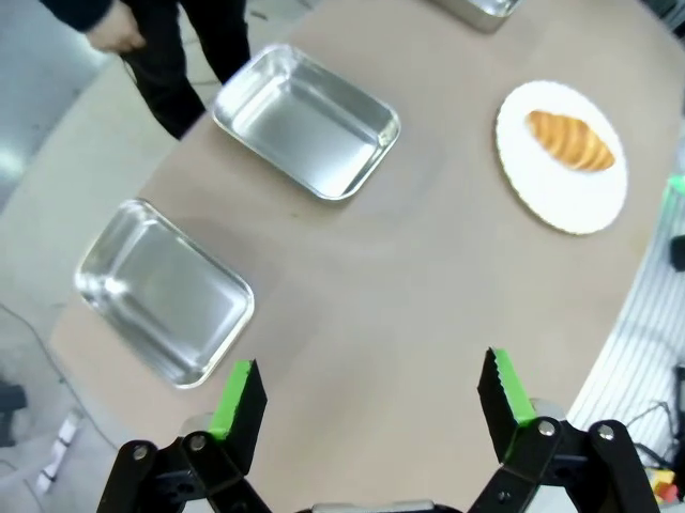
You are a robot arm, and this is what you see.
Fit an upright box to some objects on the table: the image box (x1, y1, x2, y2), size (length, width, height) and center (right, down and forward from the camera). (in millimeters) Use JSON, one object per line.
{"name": "silver metal tray", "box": [75, 200, 254, 388], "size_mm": [186, 131, 44], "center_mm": [-193, 39, 384]}
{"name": "silver metal tray", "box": [213, 45, 400, 201], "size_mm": [188, 120, 47], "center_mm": [-41, -154, 419]}

